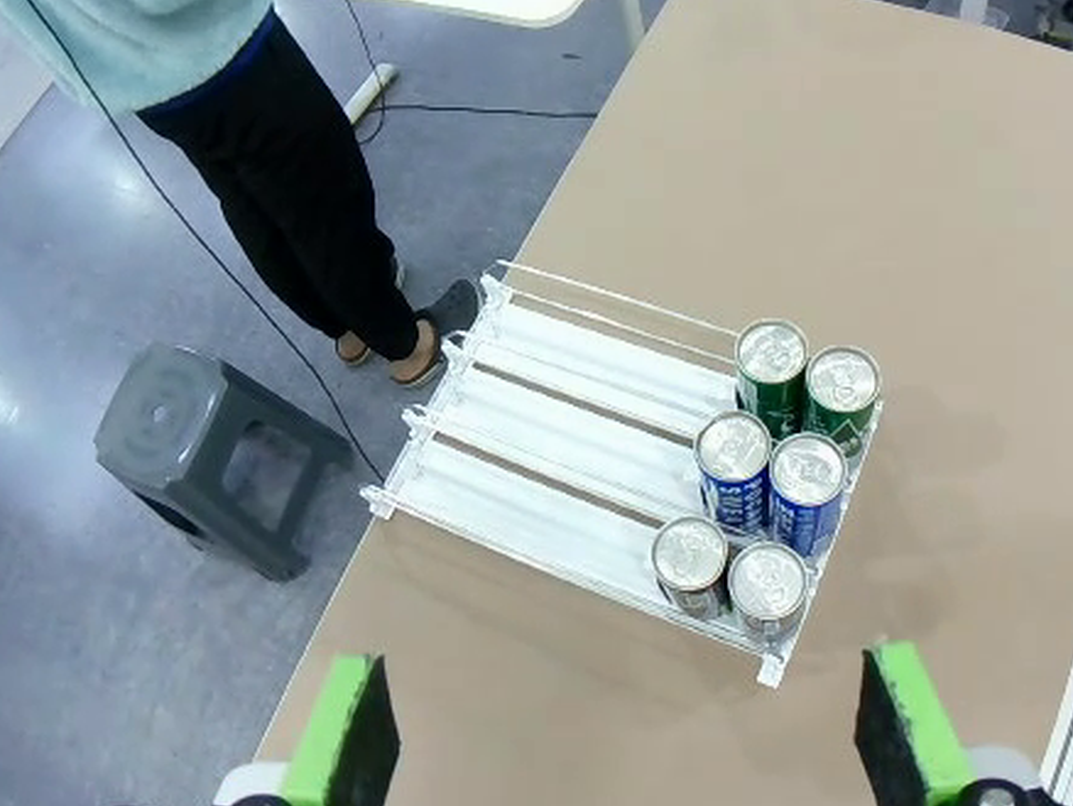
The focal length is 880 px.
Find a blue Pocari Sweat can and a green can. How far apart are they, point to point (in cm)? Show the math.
Blue Pocari Sweat can: at (736, 444), depth ≈ 58.5 cm
Green can: at (768, 349), depth ≈ 61.4 cm
Offset across the image ≈ 7.0 cm
Depth offset = 61.4 − 58.5 = 2.9 cm
Distance = √(offset across the image² + depth offset²) = √(7.0² + 2.9²) = 7.6 cm
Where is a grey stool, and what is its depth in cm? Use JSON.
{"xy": [180, 410], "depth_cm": 142.4}
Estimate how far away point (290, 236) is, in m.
1.35
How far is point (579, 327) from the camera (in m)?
0.81
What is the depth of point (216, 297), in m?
2.07
